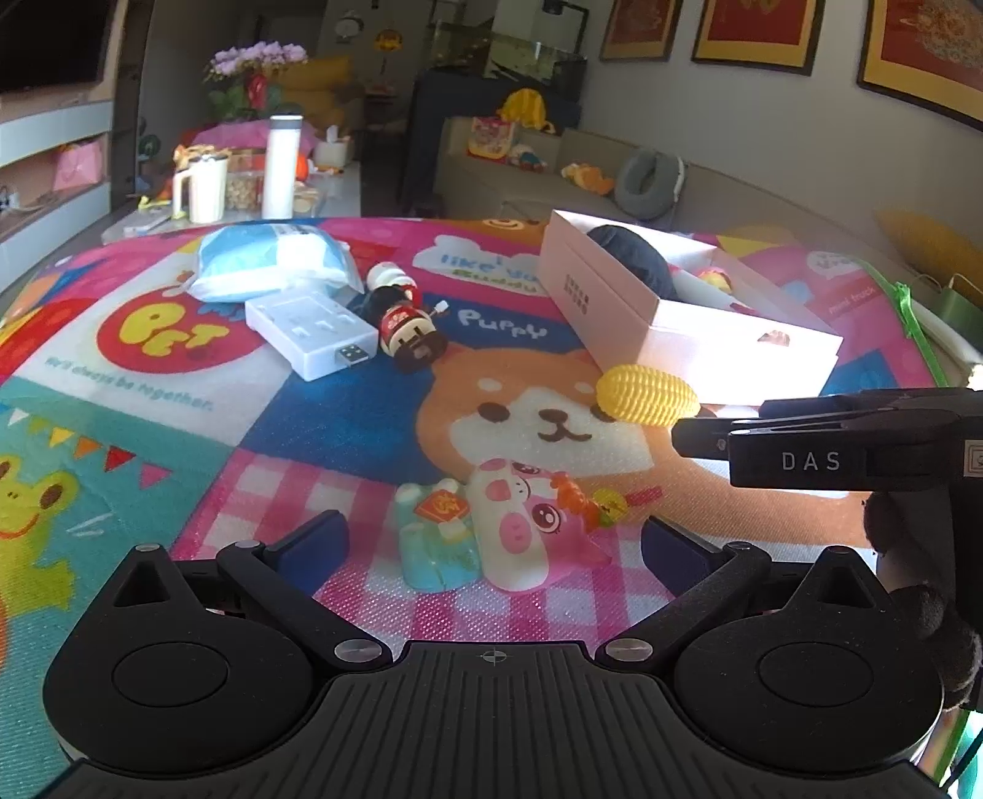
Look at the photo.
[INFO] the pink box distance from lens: 0.26 metres.
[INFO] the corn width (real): 0.03 metres.
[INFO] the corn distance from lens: 0.24 metres.
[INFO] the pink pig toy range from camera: 0.14 metres.
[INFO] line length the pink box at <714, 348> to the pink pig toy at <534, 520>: 0.19 metres.
